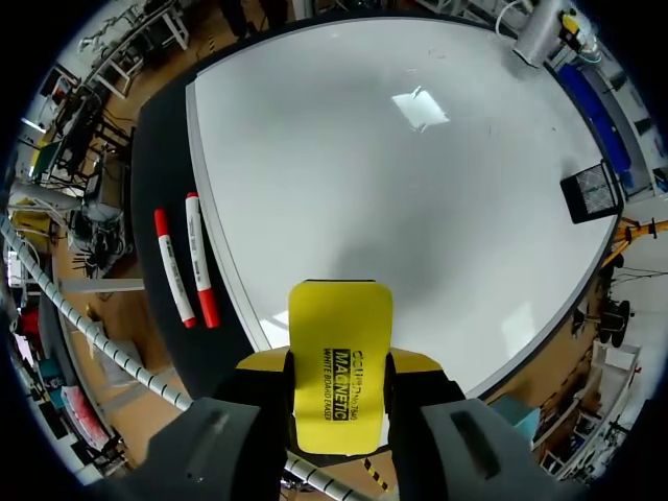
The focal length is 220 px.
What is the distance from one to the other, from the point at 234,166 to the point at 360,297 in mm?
191

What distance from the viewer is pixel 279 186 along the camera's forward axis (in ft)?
0.637

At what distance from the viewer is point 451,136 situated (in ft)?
0.646

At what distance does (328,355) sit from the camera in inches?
3.58

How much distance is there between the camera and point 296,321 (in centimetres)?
9.4

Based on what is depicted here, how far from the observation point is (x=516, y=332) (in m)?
0.181

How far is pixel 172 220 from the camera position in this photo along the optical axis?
0.199 meters

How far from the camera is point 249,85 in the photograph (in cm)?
20.7

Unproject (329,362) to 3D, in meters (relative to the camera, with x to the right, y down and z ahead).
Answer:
(-0.005, 0.048, 0.090)

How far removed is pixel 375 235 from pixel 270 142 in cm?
14.3

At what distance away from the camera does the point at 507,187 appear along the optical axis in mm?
192

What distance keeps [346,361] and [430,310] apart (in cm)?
12.3

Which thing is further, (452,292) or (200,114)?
(200,114)

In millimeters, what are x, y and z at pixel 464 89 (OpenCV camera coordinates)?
(176, -234, 203)

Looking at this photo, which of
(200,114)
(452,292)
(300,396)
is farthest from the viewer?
(200,114)

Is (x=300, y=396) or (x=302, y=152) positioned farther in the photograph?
(x=302, y=152)

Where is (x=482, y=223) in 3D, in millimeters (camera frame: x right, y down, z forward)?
(147, -33, 189)

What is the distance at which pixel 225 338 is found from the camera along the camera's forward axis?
18.9 centimetres

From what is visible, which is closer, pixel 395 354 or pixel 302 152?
pixel 395 354

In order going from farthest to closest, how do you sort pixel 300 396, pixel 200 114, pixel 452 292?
pixel 200 114 → pixel 452 292 → pixel 300 396

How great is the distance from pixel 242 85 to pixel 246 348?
0.323 meters

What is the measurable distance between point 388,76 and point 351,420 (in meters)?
0.334

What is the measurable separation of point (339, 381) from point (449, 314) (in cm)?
14.0
